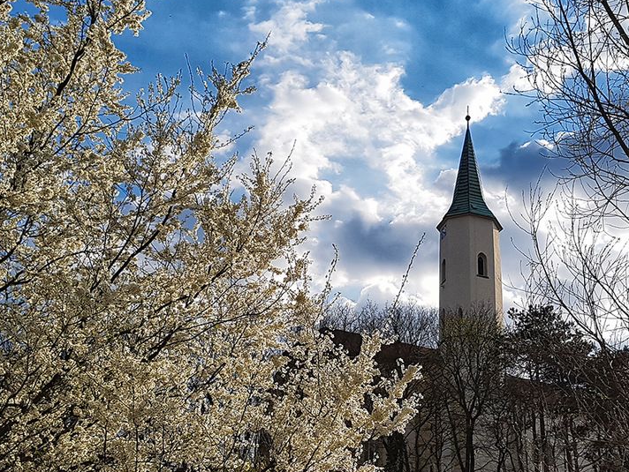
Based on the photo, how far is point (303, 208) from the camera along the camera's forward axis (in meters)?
3.44

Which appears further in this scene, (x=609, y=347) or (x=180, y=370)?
(x=609, y=347)

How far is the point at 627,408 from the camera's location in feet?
13.0

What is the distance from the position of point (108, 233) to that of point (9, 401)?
0.78 metres

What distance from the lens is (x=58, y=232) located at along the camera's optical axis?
2.60 m

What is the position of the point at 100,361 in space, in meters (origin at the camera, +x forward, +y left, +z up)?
(2.55, 0.84, -0.49)

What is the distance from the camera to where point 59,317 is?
249cm

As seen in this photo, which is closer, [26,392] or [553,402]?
[26,392]

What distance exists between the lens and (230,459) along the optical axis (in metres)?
2.86

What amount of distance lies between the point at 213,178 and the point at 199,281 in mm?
517

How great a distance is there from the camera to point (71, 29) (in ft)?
8.82

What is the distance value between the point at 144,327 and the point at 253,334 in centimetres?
72

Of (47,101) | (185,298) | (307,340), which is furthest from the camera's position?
(307,340)

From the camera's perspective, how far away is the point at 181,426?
287 centimetres

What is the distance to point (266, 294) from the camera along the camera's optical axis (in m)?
3.37

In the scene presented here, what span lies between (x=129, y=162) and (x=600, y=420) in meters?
3.22

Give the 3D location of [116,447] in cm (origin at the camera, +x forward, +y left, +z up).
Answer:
(266, 81, -86)

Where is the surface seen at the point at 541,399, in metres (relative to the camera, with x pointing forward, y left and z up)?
(15.09, -5.14, -3.70)

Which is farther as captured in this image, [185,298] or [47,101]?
[185,298]

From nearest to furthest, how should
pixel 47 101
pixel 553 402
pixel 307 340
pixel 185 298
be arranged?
1. pixel 47 101
2. pixel 185 298
3. pixel 307 340
4. pixel 553 402

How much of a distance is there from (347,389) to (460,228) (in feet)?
96.3

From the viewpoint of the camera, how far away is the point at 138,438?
9.00 ft

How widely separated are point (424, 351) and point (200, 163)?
60.9 feet
